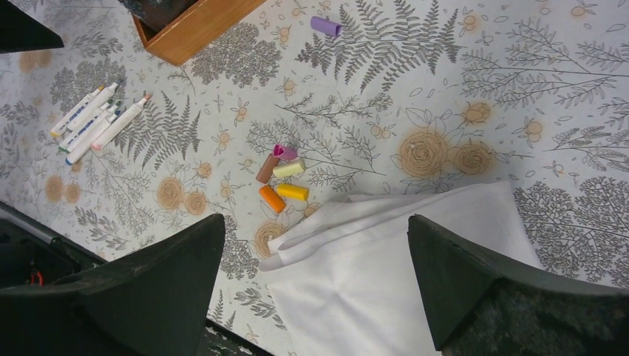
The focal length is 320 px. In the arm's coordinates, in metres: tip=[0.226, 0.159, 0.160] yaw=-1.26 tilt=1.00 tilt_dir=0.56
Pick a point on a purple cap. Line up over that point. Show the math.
Purple cap: at (322, 25)
Spot straight below the gripper: (374, 212)
Gap right in the picture ≈ -0.052 m
Gap up in the picture ≈ 0.187 m
Picture right, in the arm's axes = (cos(yaw), sin(yaw)) = (cos(-1.26), sin(-1.26)) = (0.306, -0.952)
Picture up, in the arm's axes = (-sin(yaw), cos(yaw)) = (0.952, 0.306)
Move = gap right * picture right + gap up * picture up = -0.052 * (0.306, -0.952) + 0.187 * (0.952, 0.306) = (0.162, 0.107) m
Target = tip + move = (0.226, 0.159) + (0.162, 0.107) = (0.388, 0.266) m
Distance to move = sqrt(0.162^2 + 0.107^2) = 0.194 m
Lined up already (within 0.02 m)? 0.194 >= 0.02, so no
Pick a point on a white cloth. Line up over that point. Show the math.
White cloth: at (339, 272)
Spot straight below the gripper: (374, 212)
Gap right in the picture ≈ -0.032 m
Gap up in the picture ≈ -0.054 m
Picture right, in the arm's axes = (cos(yaw), sin(yaw)) = (cos(-1.26), sin(-1.26)) = (0.306, -0.952)
Picture up, in the arm's axes = (-sin(yaw), cos(yaw)) = (0.952, 0.306)
Move = gap right * picture right + gap up * picture up = -0.032 * (0.306, -0.952) + (-0.054) * (0.952, 0.306) = (-0.061, 0.014) m
Target = tip + move = (0.226, 0.159) + (-0.061, 0.014) = (0.165, 0.173) m
Distance to move = sqrt((-0.061)^2 + 0.014^2) = 0.063 m
Lined up already (within 0.02 m)? 0.063 >= 0.02, so no
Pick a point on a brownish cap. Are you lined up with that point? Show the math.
Brownish cap: at (265, 173)
Spot straight below the gripper: (374, 212)
Gap right in the picture ≈ -0.114 m
Gap up in the picture ≈ 0.039 m
Picture right, in the arm's axes = (cos(yaw), sin(yaw)) = (cos(-1.26), sin(-1.26)) = (0.306, -0.952)
Picture up, in the arm's axes = (-sin(yaw), cos(yaw)) = (0.952, 0.306)
Move = gap right * picture right + gap up * picture up = -0.114 * (0.306, -0.952) + 0.039 * (0.952, 0.306) = (0.002, 0.120) m
Target = tip + move = (0.226, 0.159) + (0.002, 0.120) = (0.228, 0.279) m
Distance to move = sqrt(0.002^2 + 0.120^2) = 0.120 m
Lined up (within 0.02 m)? 0.120 >= 0.02, so no
